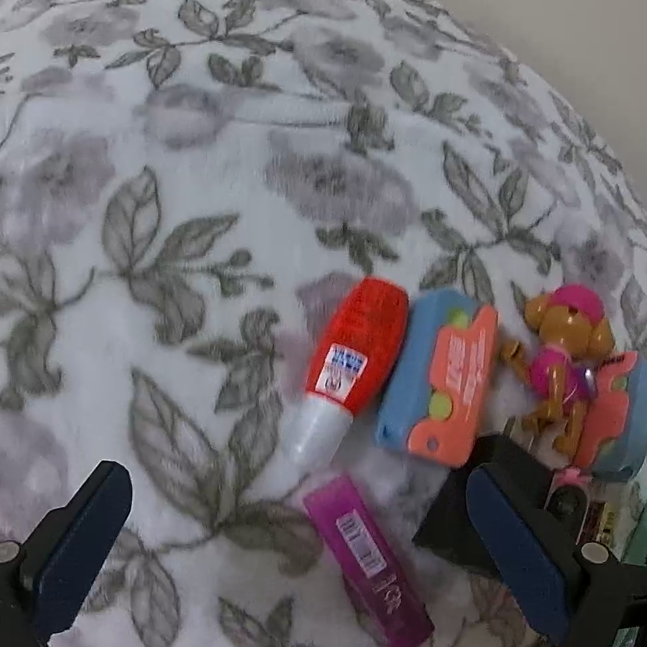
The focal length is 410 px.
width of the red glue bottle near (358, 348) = 26 mm.
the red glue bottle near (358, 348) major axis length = 74 mm.
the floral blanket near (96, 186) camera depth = 153 mm.
